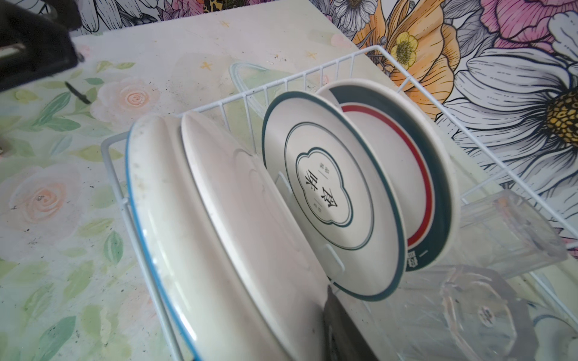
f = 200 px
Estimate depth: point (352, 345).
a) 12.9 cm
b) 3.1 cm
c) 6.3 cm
c
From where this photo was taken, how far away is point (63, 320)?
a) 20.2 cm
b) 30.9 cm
a
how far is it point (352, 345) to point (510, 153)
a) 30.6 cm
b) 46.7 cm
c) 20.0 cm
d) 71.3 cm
b
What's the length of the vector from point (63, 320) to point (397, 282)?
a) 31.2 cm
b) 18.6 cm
a
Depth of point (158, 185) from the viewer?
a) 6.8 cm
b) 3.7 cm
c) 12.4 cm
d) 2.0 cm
a
